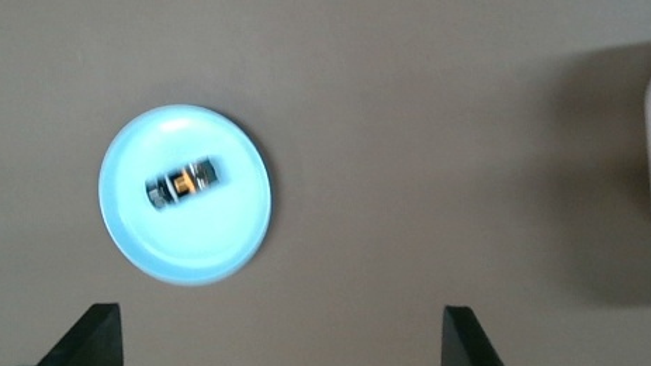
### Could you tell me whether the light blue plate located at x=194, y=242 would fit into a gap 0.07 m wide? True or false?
False.

